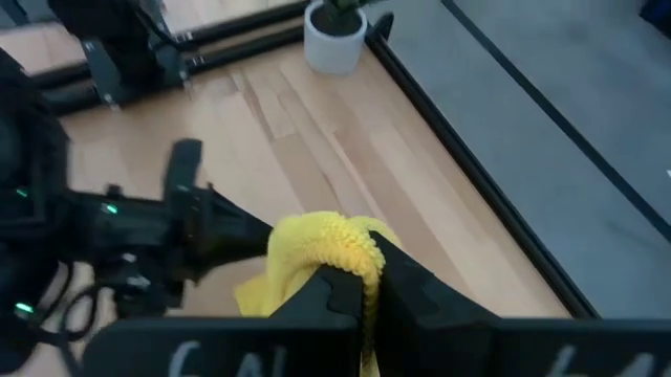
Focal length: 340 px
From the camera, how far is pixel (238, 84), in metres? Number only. 0.540
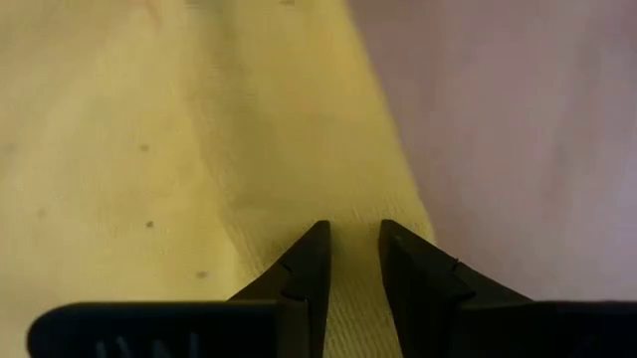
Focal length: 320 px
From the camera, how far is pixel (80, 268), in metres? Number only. 0.125
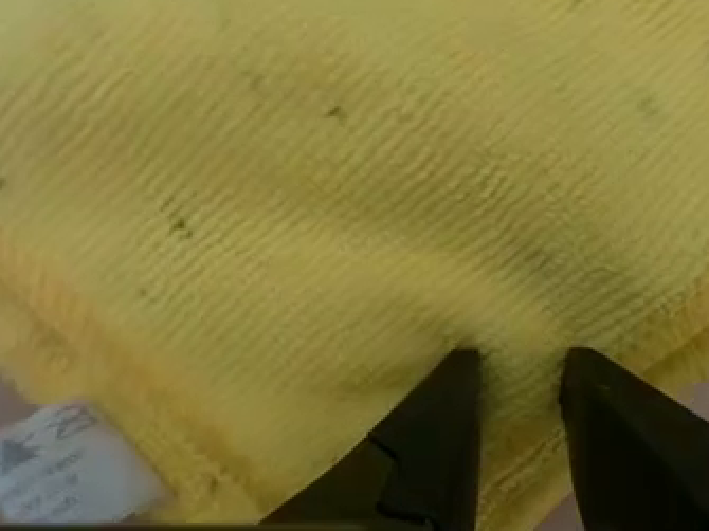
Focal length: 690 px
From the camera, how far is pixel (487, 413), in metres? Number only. 0.102
